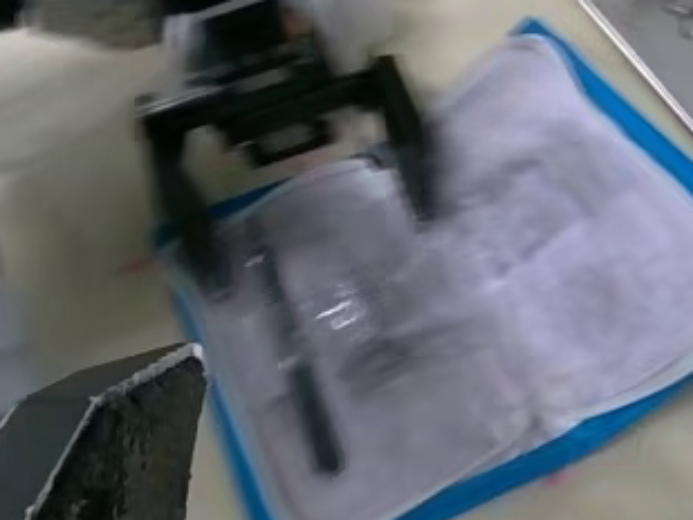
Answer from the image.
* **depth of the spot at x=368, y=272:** 0.31 metres
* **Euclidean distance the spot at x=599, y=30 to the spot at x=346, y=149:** 0.14 metres
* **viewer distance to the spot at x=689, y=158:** 0.33 metres
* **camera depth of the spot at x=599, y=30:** 0.41 metres
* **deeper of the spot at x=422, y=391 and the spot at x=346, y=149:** The spot at x=346, y=149
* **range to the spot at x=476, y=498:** 0.25 metres
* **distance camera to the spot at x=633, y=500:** 0.24 metres
